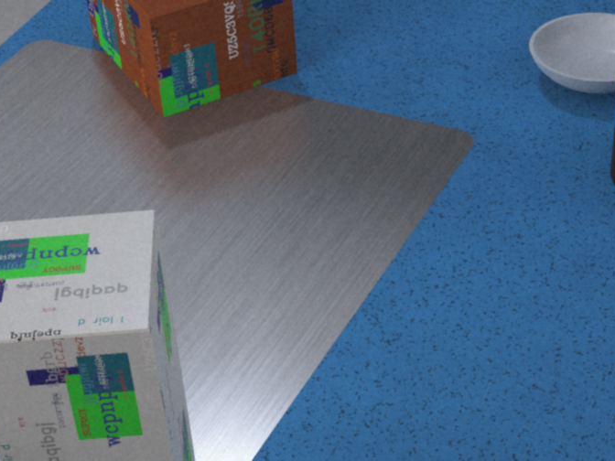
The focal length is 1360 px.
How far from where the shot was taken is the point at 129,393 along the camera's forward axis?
513mm

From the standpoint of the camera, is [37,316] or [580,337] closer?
[37,316]

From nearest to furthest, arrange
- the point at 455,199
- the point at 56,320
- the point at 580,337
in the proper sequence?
the point at 56,320 → the point at 580,337 → the point at 455,199

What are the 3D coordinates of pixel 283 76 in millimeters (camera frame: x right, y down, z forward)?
(-19, -119, 1054)

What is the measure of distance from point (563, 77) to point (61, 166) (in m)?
0.367

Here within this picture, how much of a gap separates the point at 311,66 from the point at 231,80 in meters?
0.071

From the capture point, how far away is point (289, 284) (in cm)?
85.9

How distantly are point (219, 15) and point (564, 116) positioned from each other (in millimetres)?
261

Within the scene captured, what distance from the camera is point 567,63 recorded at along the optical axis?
3.414 ft

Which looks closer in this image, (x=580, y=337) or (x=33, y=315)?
(x=33, y=315)

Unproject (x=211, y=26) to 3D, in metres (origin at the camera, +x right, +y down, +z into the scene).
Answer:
(-0.070, -0.150, 0.998)

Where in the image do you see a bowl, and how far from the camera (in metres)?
(581,51), 1.051 metres

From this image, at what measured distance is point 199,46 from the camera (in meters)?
1.002

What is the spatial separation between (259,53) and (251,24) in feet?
0.089

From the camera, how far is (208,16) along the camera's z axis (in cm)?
99.2

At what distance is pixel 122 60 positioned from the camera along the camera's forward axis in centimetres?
107.0

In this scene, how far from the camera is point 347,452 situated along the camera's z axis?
743 mm

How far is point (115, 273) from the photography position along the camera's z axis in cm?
52.1
